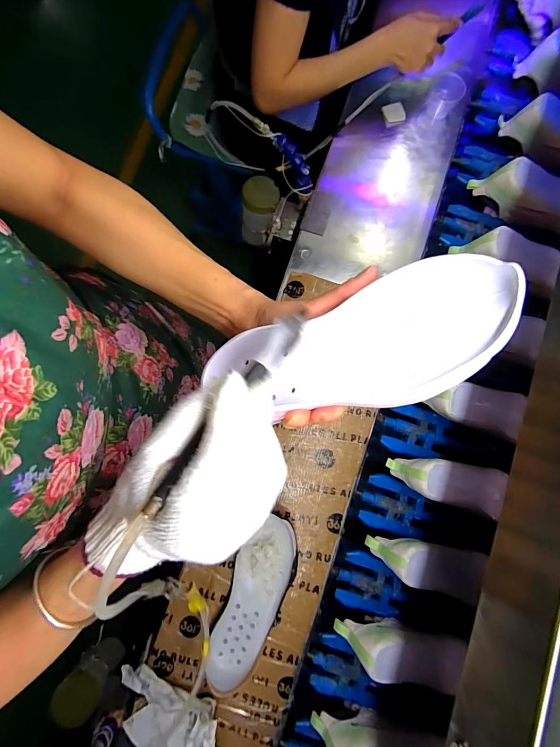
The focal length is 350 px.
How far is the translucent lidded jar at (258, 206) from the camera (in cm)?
72.3
